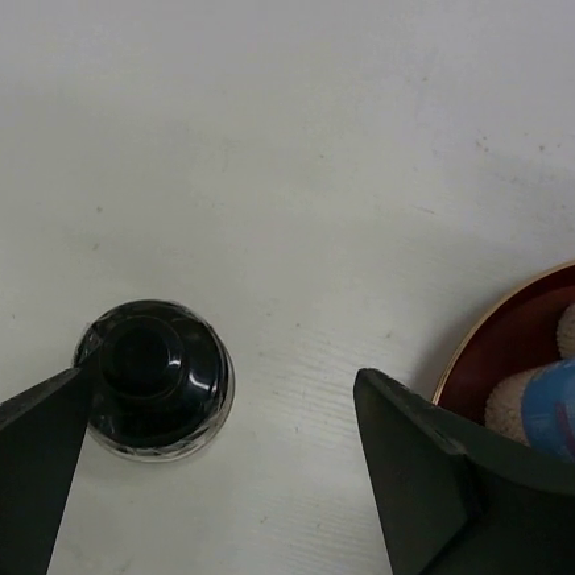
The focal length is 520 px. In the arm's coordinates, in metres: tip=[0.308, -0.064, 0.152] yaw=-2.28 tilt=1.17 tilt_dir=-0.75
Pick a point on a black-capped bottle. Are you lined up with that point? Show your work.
Black-capped bottle: at (152, 376)
Where the gripper would land if lowered vertically: (215, 396)
Offset right in the image ≈ -0.020 m
Offset up in the image ≈ 0.002 m
Image right, in the arm's axes = (cos(yaw), sin(yaw)) = (cos(-2.28), sin(-2.28)) = (-0.651, -0.759)
Image up, in the arm's axes = (-sin(yaw), cos(yaw)) = (0.759, -0.651)
Move = offset right × image right + offset up × image up = -0.020 × (-0.651, -0.759) + 0.002 × (0.759, -0.651) = (0.015, 0.014) m
Target = tip + move = (0.308, -0.064) + (0.015, 0.014) = (0.323, -0.050) m
Distance to move = √(0.015² + 0.014²) = 0.021 m
Lined up (within 0.02 m)? 0.021 ≥ 0.02, so no
